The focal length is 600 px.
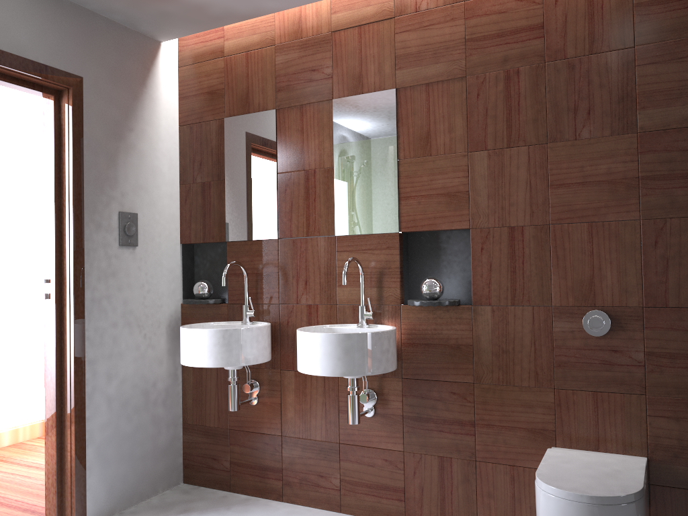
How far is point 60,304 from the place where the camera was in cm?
262

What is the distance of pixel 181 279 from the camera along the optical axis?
3.19 meters

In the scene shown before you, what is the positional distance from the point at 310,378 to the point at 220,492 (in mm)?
806

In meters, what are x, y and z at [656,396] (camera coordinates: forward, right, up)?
(2.13, 1.12, -0.50)

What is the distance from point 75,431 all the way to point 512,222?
2.05 metres

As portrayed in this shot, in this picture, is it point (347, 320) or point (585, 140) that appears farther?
point (347, 320)

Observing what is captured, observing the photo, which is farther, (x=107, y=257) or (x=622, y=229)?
(x=107, y=257)

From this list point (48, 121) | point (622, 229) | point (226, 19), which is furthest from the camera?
point (226, 19)

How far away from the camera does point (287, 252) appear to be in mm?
2876

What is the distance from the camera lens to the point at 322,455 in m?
2.77

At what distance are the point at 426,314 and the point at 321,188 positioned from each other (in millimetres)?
770

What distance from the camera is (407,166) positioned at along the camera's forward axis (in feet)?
8.53

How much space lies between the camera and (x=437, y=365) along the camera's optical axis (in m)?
2.52

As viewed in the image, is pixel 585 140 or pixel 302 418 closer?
pixel 585 140

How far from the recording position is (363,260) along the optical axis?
8.82ft

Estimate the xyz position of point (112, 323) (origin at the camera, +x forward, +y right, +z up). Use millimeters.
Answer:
(2778, -1079, -305)

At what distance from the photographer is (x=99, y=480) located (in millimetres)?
2691

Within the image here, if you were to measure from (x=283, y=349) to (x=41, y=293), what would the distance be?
7.46 ft

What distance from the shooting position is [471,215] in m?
2.46

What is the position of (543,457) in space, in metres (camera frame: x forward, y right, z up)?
(2.32, 0.78, -0.78)

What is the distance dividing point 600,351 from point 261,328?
140 centimetres

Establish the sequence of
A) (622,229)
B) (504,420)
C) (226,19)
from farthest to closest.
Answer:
(226,19)
(504,420)
(622,229)

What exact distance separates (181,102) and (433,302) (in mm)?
1783
